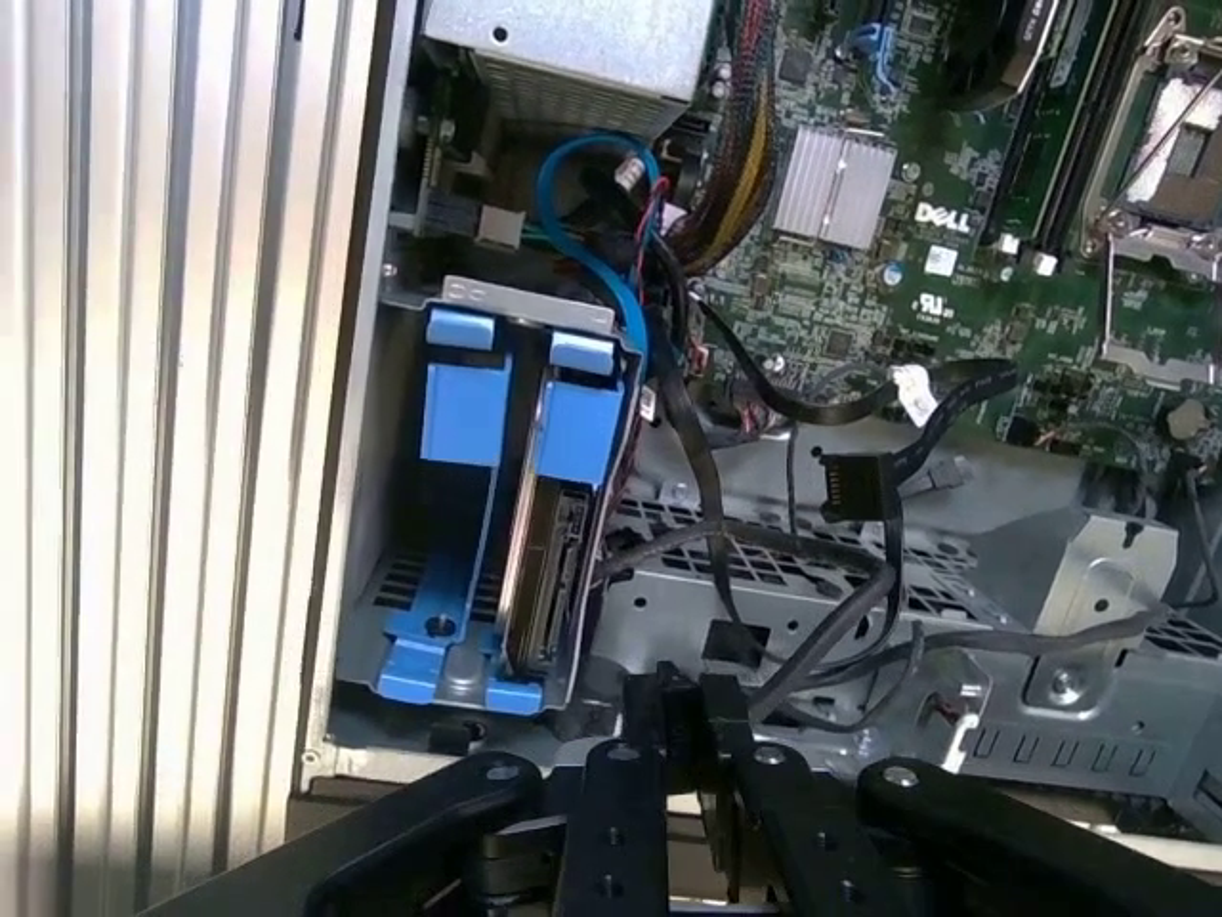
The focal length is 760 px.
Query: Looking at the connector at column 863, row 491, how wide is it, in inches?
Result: 0.5in
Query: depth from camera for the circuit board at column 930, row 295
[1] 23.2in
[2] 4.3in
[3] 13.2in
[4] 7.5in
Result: 3
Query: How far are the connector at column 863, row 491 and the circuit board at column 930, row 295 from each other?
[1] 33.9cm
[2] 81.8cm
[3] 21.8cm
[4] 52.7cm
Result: 3
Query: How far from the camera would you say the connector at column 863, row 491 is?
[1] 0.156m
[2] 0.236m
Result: 1
